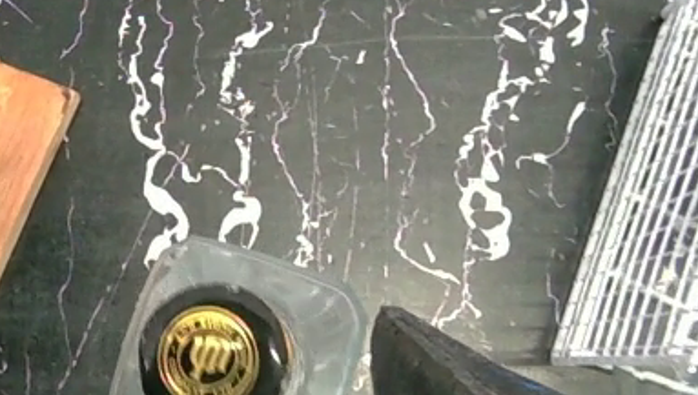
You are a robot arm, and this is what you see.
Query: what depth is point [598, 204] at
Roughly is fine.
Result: Estimated at 45 centimeters.
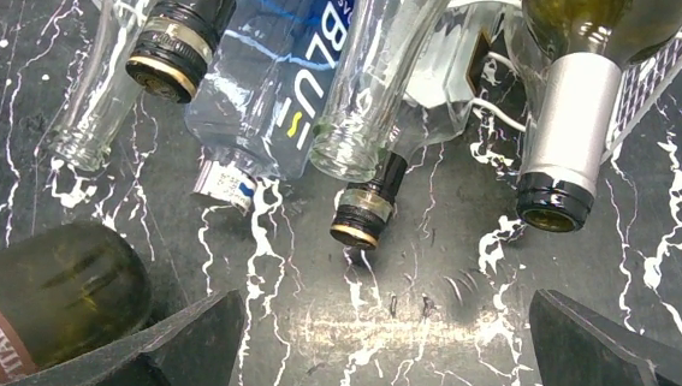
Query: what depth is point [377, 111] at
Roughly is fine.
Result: Estimated at 22 centimeters.
